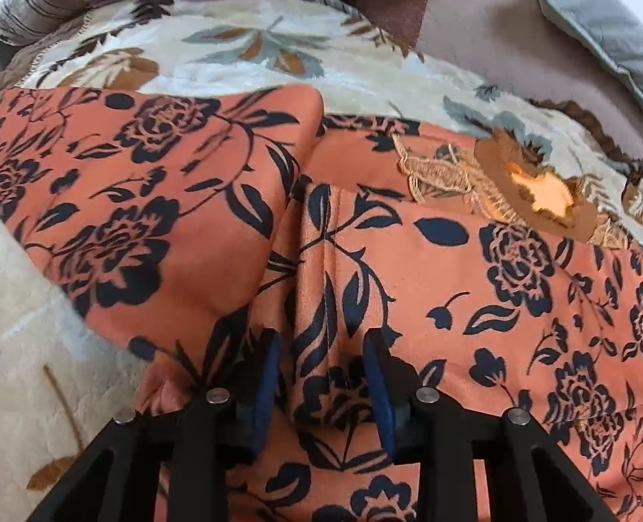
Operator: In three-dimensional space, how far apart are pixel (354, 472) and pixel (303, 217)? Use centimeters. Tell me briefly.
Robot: In the real scene, pixel (354, 472) and pixel (303, 217) are separated by 12cm, point to point.
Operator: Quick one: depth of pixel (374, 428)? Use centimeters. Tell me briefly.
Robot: Pixel (374, 428) is at a depth of 12cm.
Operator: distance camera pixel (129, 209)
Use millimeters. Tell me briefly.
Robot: Seen from the camera, pixel (129, 209) lies at a depth of 133mm.
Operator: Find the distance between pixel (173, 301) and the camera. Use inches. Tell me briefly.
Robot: In camera coordinates, pixel (173, 301) has a depth of 4in.
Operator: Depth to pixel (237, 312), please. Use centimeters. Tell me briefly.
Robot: The estimated depth of pixel (237, 312) from the camera is 10cm.
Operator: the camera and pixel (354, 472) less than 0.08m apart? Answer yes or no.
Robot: no
